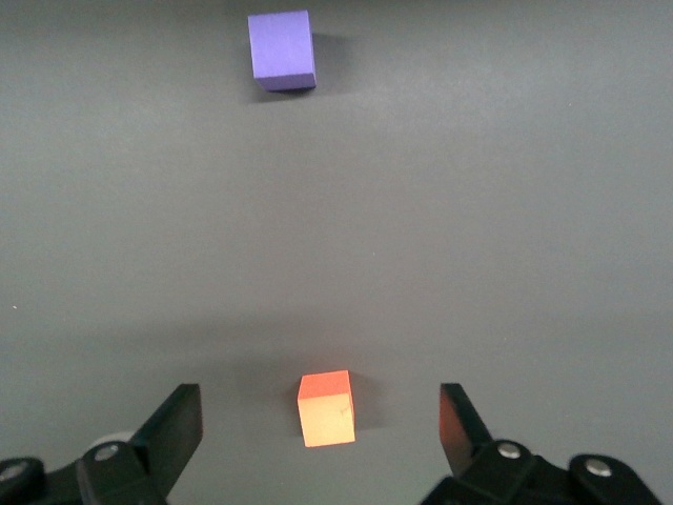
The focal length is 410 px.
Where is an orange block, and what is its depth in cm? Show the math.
Location: (327, 409)
Opposite edges: (321, 373), (330, 445)
Size in pixels = sqrt((330 - 321)**2 + (445 - 373)**2) = 73 px
Actual size ~ 8.5 cm
Distance from the camera = focal length * actual size / size in pixels = 410 * 8.5 / 73 = 47.7 cm
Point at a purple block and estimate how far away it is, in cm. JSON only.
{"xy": [283, 49], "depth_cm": 41.2}
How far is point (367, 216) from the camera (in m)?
0.497
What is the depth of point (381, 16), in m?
0.460
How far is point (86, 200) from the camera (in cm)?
49.4
